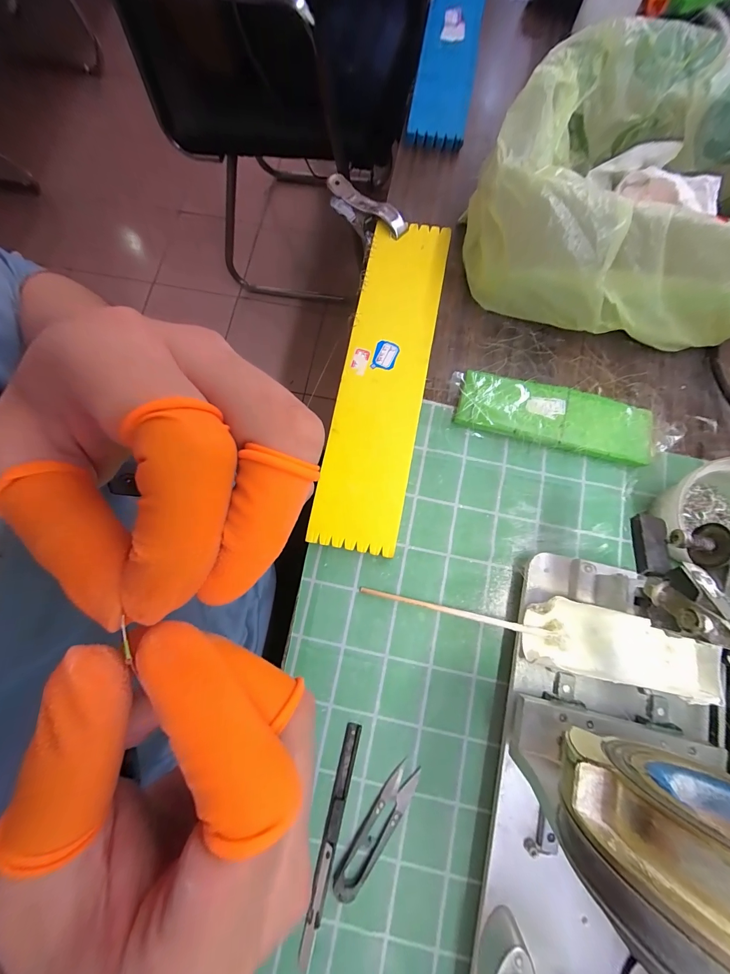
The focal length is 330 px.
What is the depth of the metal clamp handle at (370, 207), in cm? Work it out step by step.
Edge pixels: (326, 182), (407, 230)
True span ≈ 10.4 cm
Span in the image = √((407 - 326)² + (230 - 182)²) = 94 px
Distance from the camera = focal length · true span / span in the image = 330 · 10.4 / 94 = 36.5 cm
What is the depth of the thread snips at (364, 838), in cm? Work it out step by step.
Edge pixels: (417, 767), (340, 902)
True span ≈ 12.1 cm
Span in the image = √((417 - 340)² + (902 - 767)²) = 155 px
Distance from the camera = focal length · true span / span in the image = 330 · 12.1 / 155 = 25.8 cm
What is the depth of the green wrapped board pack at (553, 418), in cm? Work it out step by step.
Edge pixels: (459, 395), (652, 438)
True span ≈ 19.0 cm
Span in the image = √((652 - 459)² + (438 - 395)²) = 198 px
Distance from the camera = focal length · true span / span in the image = 330 · 19.0 / 198 = 31.7 cm
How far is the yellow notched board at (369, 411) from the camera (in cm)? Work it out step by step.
Edge pixels: (413, 223), (352, 550)
True span ≈ 32.3 cm
Span in the image = √((413 - 352)² + (550 - 223)²) = 333 px
Distance from the camera = focal length · true span / span in the image = 330 · 32.3 / 333 = 32.0 cm
